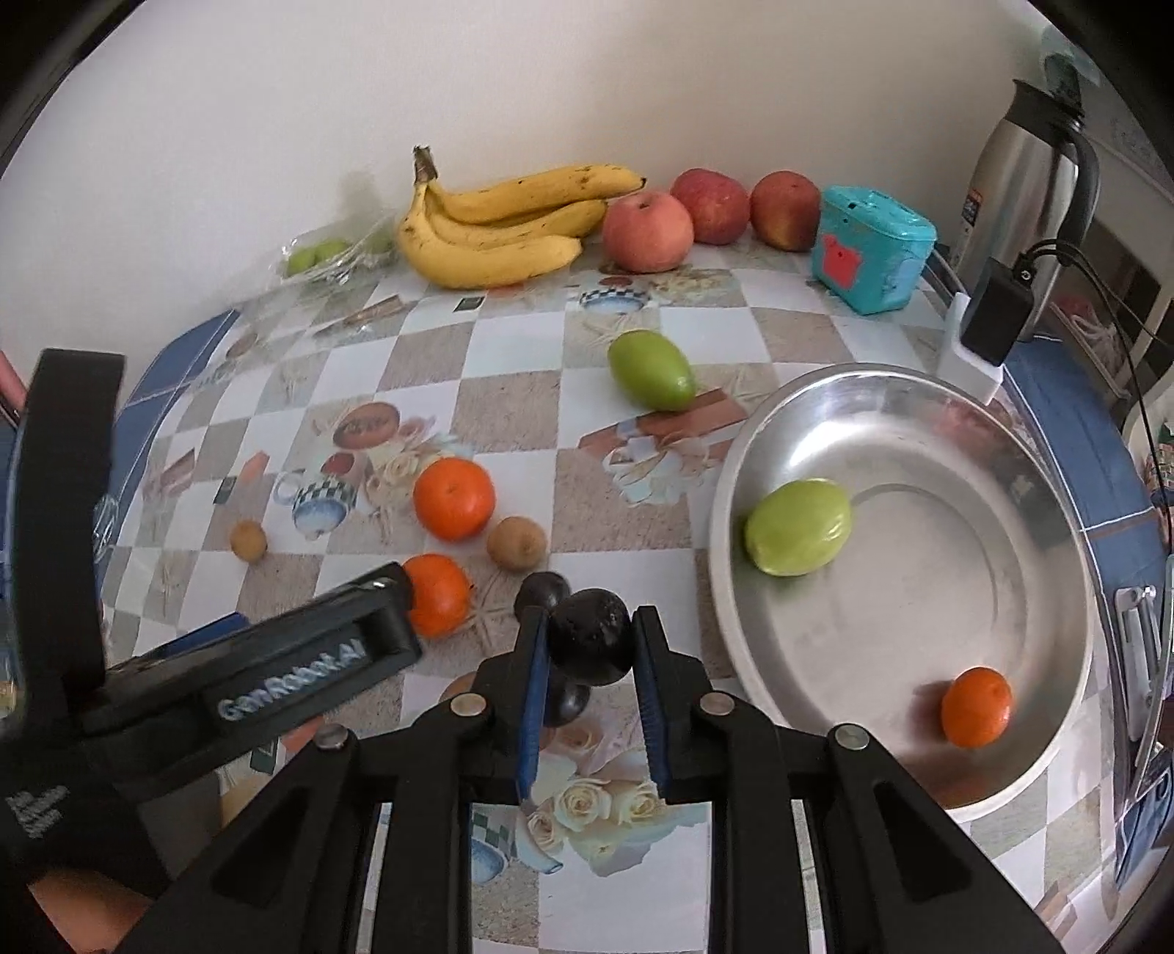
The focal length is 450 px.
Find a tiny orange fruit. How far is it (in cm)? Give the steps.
Position in the image: (454, 498)
Edges: (441, 459), (467, 537)
Span in pixels = √((467 - 441)² + (537 - 459)²) = 82 px
True span ≈ 3.9 cm
Distance = focal length × true span / span in pixels = 450 × 3.9 / 82 = 21.4 cm
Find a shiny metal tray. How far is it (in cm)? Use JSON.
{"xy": [960, 568], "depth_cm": 17.9}
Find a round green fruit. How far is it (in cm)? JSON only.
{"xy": [800, 525], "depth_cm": 16.8}
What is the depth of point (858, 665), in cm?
16.6
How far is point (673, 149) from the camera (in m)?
0.342
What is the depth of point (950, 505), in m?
0.197
